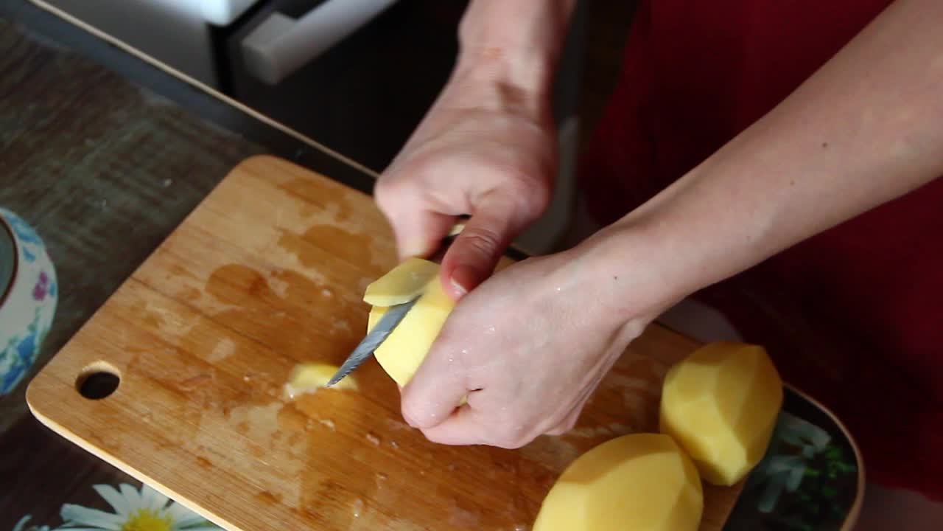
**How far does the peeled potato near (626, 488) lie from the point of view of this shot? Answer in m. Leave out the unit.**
0.594

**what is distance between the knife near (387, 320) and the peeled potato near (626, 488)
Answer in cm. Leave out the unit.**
12.8

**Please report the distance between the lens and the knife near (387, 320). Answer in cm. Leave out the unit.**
61.4

